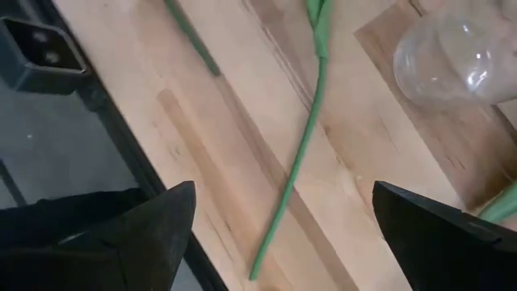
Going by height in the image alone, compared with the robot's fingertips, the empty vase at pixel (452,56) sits higher.
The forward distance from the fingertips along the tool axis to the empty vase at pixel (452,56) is 7cm.
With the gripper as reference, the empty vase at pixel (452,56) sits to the right.
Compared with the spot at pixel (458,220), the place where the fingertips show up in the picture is higher.
